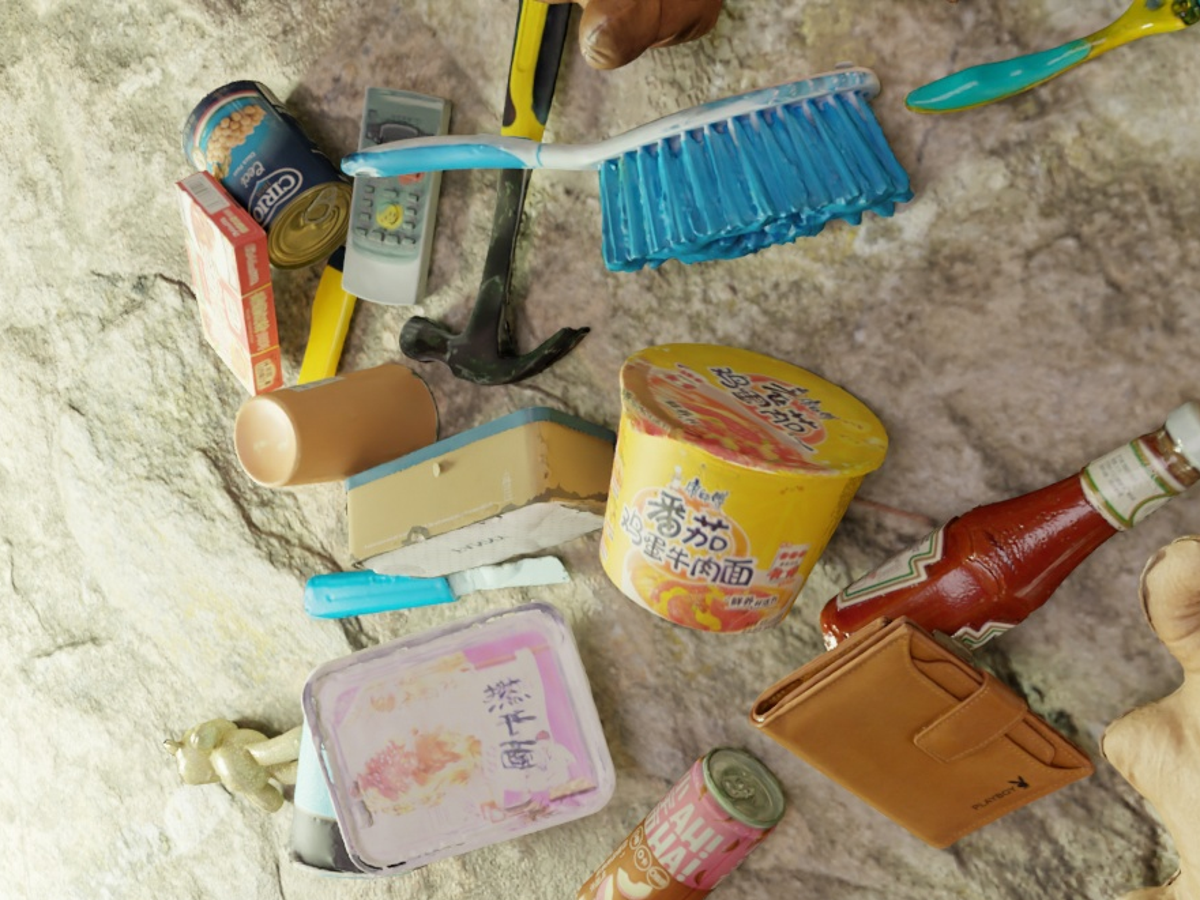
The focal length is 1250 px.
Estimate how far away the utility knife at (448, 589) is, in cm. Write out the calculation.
Edge pixels: (303, 600), (565, 567)
Physical size parallel to the image plane: about 18.0 cm
Size in pixels = sqrt((565 - 303)^2 + (600 - 567)^2) = 264 px
Distance = focal length * physical size / size in pixels = 1250 * 18.0 / 264 = 85.2 cm
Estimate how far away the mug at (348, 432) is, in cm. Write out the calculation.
Edge pixels: (236, 454), (436, 405)
Physical size parallel to the image plane: about 13.4 cm
Size in pixels = sqrt((436 - 236)^2 + (454 - 405)^2) = 206 px
Distance = focal length * physical size / size in pixels = 1250 * 13.4 / 206 = 81.3 cm
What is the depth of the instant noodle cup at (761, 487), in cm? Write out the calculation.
Edge pixels: (740, 348), (740, 632)
Physical size parallel to the image plane: about 14.9 cm
Size in pixels = 632 - 348 = 284 px
Distance = focal length * physical size / size in pixels = 1250 * 14.9 / 284 = 65.6 cm
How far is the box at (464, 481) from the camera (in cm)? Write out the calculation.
Edge pixels: (347, 540), (614, 451)
Physical size parallel to the image plane: about 17.2 cm
Size in pixels = sqrt((614 - 347)^2 + (540 - 451)^2) = 281 px
Distance = focal length * physical size / size in pixels = 1250 * 17.2 / 281 = 76.5 cm
